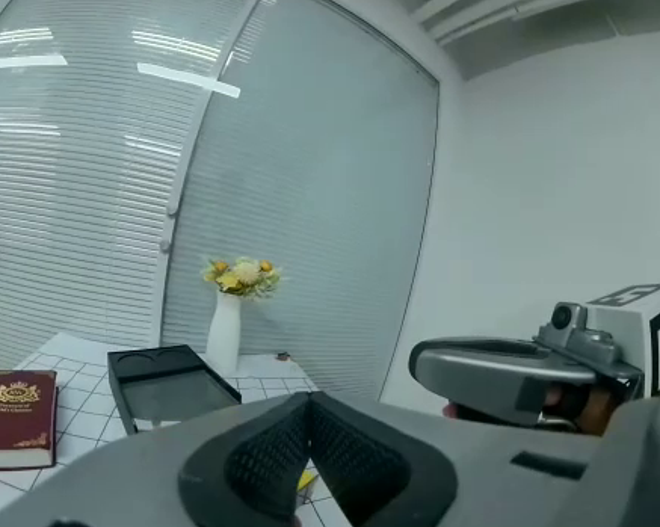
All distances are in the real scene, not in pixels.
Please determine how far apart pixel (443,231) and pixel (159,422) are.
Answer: 1274 mm
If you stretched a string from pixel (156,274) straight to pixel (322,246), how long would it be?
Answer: 582 mm
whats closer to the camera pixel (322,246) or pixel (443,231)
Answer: pixel (322,246)
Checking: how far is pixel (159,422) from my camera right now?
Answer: 253 mm
